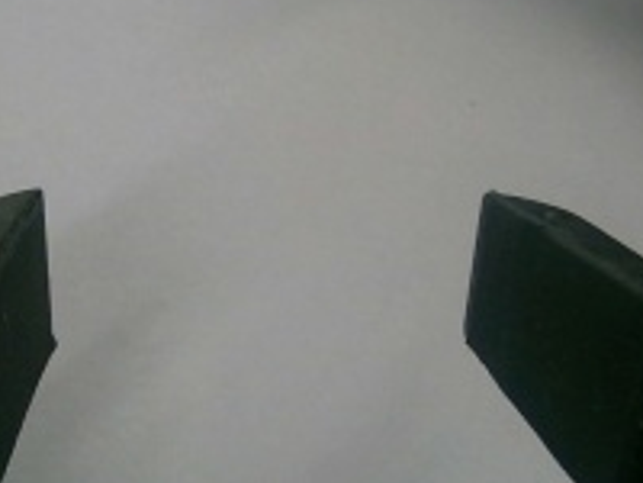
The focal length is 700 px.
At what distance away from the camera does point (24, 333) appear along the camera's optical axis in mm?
85

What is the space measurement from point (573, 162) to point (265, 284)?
14.6 centimetres

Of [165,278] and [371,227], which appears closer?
[165,278]

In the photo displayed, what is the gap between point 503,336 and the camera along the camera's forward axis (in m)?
0.105

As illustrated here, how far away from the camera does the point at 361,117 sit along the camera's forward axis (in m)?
0.226

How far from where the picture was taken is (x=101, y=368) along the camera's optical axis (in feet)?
0.479

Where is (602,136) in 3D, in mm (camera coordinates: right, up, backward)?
(105, 40, -291)

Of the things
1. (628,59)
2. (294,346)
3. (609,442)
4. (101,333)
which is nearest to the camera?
(609,442)

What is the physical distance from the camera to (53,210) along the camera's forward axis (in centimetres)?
15.6

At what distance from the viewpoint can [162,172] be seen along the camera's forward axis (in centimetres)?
17.7

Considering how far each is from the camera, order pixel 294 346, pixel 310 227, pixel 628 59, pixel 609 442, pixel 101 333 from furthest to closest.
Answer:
pixel 628 59
pixel 310 227
pixel 294 346
pixel 101 333
pixel 609 442

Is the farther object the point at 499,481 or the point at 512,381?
the point at 499,481

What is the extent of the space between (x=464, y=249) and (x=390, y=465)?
0.075 m

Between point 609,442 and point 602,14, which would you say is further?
point 602,14

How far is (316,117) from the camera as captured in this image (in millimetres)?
215

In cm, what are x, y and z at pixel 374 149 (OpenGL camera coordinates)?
(1.5, 2.8, -22.2)

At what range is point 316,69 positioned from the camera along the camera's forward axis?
8.88 inches

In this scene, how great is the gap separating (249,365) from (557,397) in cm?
8.6

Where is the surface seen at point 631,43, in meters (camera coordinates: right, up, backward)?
(0.135, 0.088, -0.338)

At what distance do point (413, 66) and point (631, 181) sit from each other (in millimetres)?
97

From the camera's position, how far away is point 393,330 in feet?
0.635

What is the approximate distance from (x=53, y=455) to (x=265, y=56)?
136mm

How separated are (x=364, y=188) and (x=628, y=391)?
13.6cm
